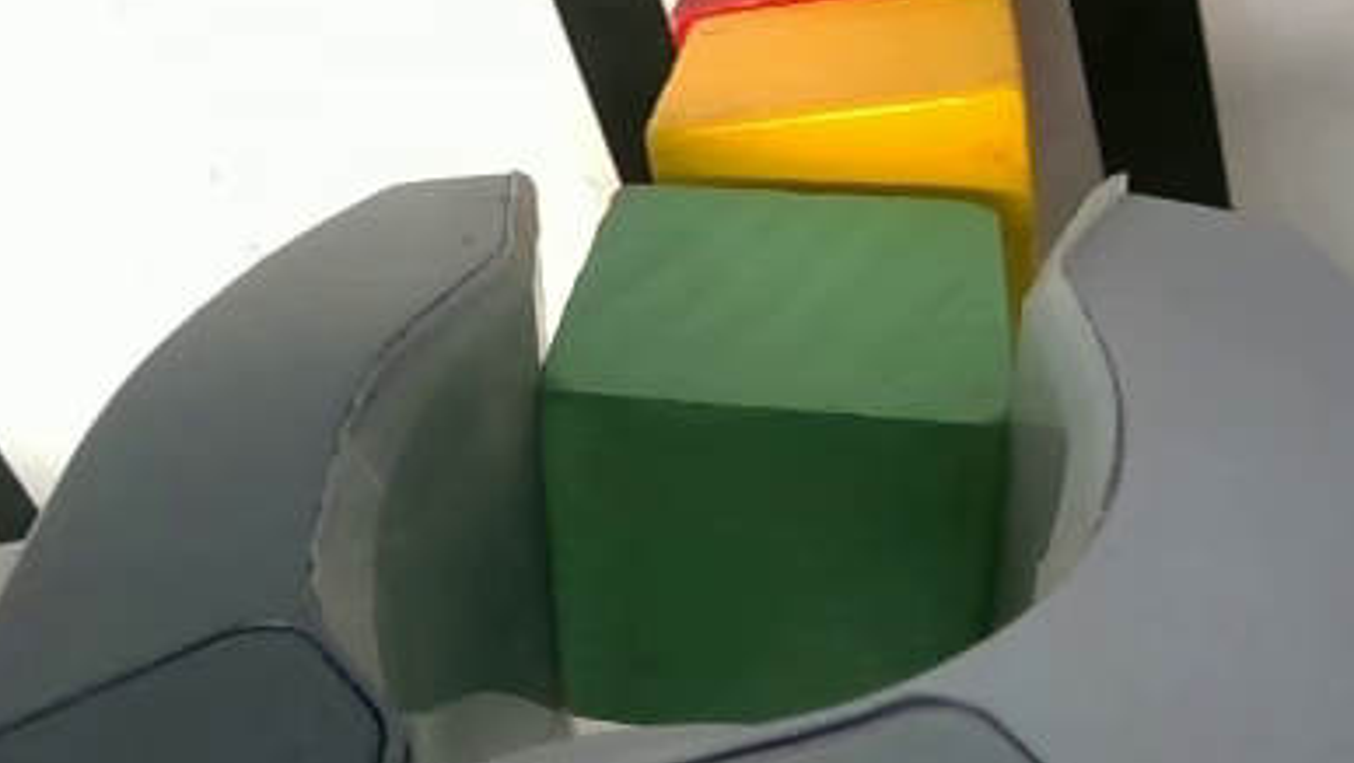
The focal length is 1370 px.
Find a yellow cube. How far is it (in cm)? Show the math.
Pixel: (869, 89)
Edge pixels: (657, 171), (1026, 134)
Apparent span = √((1026 − 657)² + (171 − 134)²) = 371 px
Physical span ≈ 4.0 cm
Depth = focal length × physical span ÷ apparent span = 1370 × 4.0 ÷ 371 = 14.8 cm
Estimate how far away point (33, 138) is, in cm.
27.4
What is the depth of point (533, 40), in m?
0.236
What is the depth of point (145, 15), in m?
0.252
